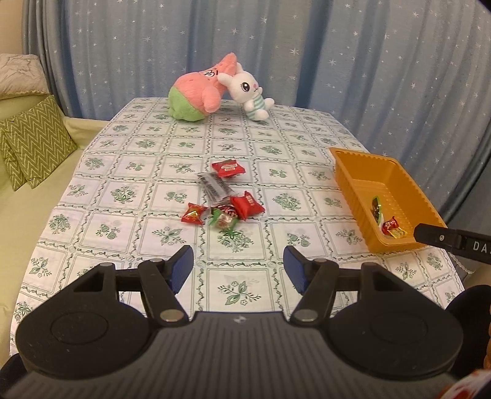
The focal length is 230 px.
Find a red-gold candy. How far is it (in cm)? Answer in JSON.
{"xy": [193, 214], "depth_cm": 35.1}
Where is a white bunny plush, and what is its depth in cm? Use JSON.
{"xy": [244, 90], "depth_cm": 60.3}
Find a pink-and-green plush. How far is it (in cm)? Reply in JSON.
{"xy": [196, 93], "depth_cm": 55.8}
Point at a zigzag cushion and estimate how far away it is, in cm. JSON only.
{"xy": [48, 143], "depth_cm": 84.6}
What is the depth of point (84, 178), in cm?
39.4
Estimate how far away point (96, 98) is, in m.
1.035
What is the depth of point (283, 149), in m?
0.564
